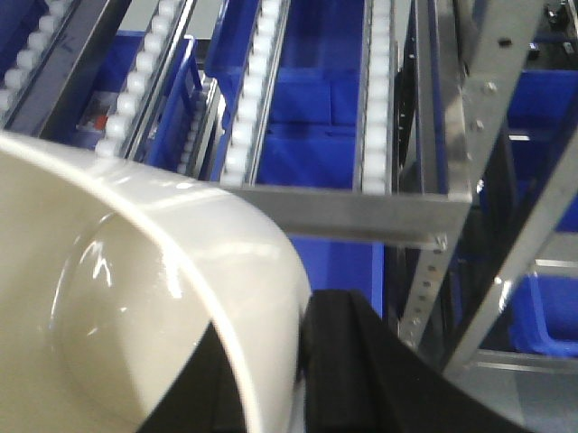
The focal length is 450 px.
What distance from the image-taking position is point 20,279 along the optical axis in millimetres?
161

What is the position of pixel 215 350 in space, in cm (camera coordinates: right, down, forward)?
(-1.4, 2.8, 8.5)

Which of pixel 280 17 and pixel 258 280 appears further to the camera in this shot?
pixel 280 17

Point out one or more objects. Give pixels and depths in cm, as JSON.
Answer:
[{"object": "white bin", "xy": [136, 308], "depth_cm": 17.9}]

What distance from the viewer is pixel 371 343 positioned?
89mm

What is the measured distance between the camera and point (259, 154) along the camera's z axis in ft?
1.71

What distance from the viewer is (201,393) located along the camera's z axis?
0.245 feet

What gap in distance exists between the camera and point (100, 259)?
17.8cm

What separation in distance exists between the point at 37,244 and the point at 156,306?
0.159 ft

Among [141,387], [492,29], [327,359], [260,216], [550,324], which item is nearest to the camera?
[327,359]

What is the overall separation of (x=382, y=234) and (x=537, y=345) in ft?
1.82

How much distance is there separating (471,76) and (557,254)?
0.28 meters

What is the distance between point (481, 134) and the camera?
510 millimetres

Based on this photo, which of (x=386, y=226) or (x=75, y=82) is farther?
(x=75, y=82)

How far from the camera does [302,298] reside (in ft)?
0.37

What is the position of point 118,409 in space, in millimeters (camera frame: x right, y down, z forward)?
(-64, 78, 171)

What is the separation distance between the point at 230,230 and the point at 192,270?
0.95 inches

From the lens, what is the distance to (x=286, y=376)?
8.8cm
